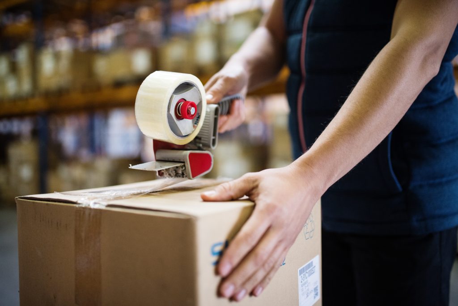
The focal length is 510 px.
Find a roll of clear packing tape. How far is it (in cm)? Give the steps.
Pixel: (166, 107)
Edges: (169, 141), (171, 72)
Apparent size = √((171 − 169)² + (141 − 72)²) = 69 px
True size ≈ 9.8 cm
Depth = focal length × true size / apparent size = 510 × 9.8 / 69 = 72.4 cm
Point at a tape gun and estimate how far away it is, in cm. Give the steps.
Pixel: (178, 123)
Edges: (168, 72), (189, 178)
Apparent size = √((189 − 168)² + (178 − 72)²) = 108 px
True size ≈ 15.8 cm
Depth = focal length × true size / apparent size = 510 × 15.8 / 108 = 74.6 cm
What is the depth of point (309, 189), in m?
0.634
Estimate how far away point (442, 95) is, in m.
0.823
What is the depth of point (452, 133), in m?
0.826
